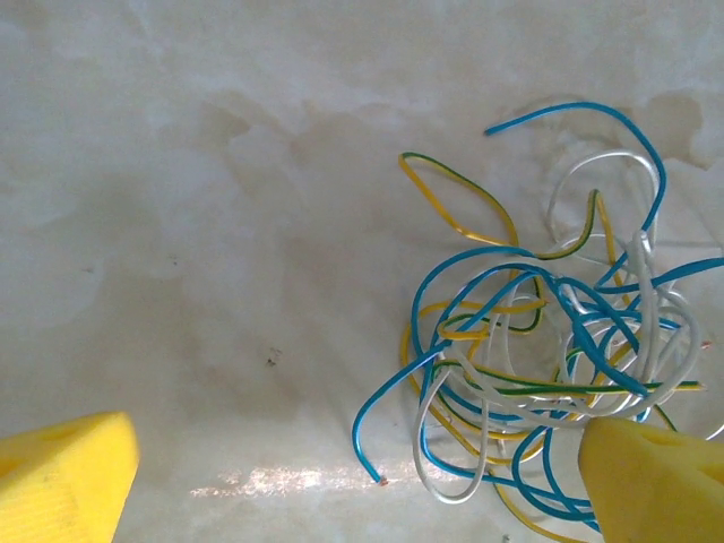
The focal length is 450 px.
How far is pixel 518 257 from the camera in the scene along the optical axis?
142 mm

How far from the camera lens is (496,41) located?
14.1cm

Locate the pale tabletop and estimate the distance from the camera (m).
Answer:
(205,226), 0.122 m

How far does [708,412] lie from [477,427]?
0.096 m

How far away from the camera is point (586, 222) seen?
0.149 meters

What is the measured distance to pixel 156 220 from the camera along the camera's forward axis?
11.9 cm

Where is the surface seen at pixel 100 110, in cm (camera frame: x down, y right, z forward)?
(-4.3, -6.7, 11.5)

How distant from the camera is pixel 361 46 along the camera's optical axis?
131mm

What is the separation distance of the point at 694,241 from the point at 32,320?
21.4 cm

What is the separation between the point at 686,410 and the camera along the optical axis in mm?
162

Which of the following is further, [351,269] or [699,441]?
[351,269]

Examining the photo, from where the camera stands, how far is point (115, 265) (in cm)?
11.7

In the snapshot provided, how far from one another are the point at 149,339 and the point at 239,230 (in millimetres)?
38

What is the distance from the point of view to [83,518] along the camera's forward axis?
0.257 feet

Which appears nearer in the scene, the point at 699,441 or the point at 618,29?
the point at 699,441

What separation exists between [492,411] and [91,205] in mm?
131

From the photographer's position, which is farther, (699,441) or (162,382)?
(162,382)

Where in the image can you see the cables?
(543, 341)

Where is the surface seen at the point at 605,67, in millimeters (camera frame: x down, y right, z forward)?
(-71, 86, 151)
